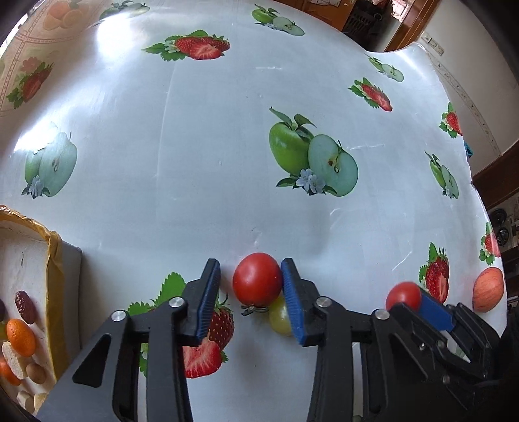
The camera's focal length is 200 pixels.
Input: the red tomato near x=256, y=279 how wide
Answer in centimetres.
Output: Close to 2.8 cm.
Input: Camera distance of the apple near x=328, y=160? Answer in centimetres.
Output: I'd say 16.1 cm.
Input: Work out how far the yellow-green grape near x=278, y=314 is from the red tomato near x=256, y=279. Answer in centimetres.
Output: Estimated: 2.8 cm.
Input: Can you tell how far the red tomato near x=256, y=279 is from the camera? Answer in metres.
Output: I'd estimate 0.105 m.
